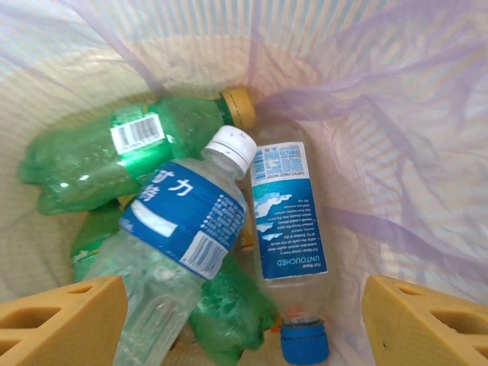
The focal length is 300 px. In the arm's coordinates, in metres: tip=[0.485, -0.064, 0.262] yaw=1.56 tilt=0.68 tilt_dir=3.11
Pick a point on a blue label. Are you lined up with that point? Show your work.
Blue label: pixel (176, 229)
Where the gripper would land if lowered vertically: (243, 263)
Gap right in the picture ~ -0.032 m
Gap up in the picture ~ 0.021 m
Picture right, in the arm's axes = (cos(yaw), sin(yaw)) = (cos(1.56), sin(1.56)) = (0.011, 1.000)
Picture up, in the arm's axes = (-sin(yaw), cos(yaw)) = (-1.000, 0.011)
Move = gap right * picture right + gap up * picture up = -0.032 * (0.011, 1.000) + 0.021 * (-1.000, 0.011) = (-0.021, -0.032) m
Target = tip + move = (0.485, -0.064) + (-0.021, -0.032) = (0.464, -0.096) m
Length of the move = sqrt((-0.021)**2 + (-0.032)**2) = 0.038 m
Lined up (within 0.02 m)? 0.038 >= 0.02, so no
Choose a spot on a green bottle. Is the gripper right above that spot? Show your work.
Green bottle: pixel (115, 152)
Where the gripper would land if lowered vertically: (243, 263)
Gap right in the picture ~ -0.080 m
Gap up in the picture ~ 0.070 m
Picture right, in the arm's axes = (cos(yaw), sin(yaw)) = (cos(1.56), sin(1.56)) = (0.011, 1.000)
Picture up, in the arm's axes = (-sin(yaw), cos(yaw)) = (-1.000, 0.011)
Move = gap right * picture right + gap up * picture up = -0.080 * (0.011, 1.000) + 0.070 * (-1.000, 0.011) = (-0.071, -0.079) m
Target = tip + move = (0.485, -0.064) + (-0.071, -0.079) = (0.414, -0.143) m
Length of the move = sqrt((-0.071)**2 + (-0.079)**2) = 0.106 m
Lined up (within 0.02 m)? 0.106 >= 0.02, so no
